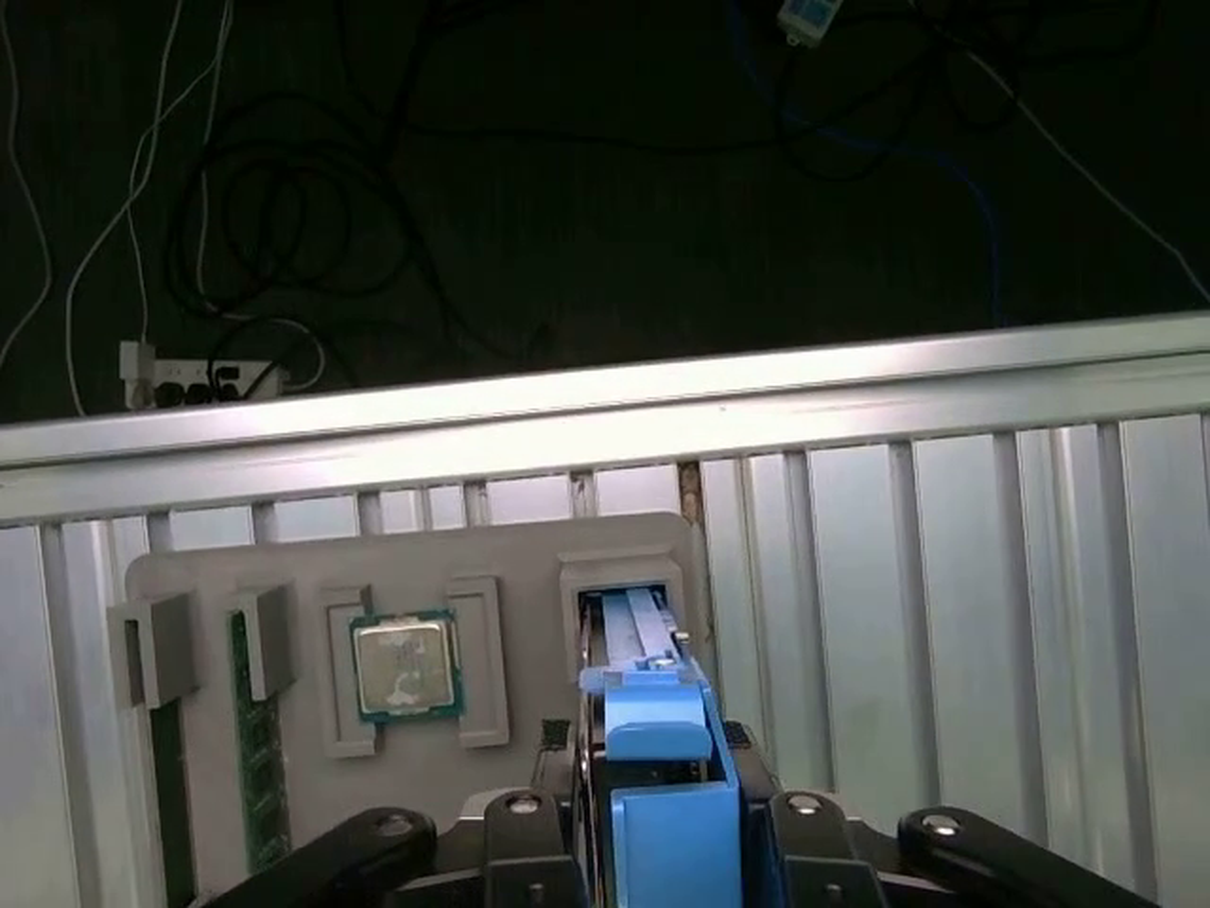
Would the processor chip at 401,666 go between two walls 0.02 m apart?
no
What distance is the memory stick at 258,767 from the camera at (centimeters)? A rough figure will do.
25 cm
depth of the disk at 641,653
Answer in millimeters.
175 mm
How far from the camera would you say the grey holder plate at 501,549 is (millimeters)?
271 mm
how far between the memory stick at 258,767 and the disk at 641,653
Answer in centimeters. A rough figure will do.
16 cm
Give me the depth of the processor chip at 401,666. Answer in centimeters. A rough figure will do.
26 cm
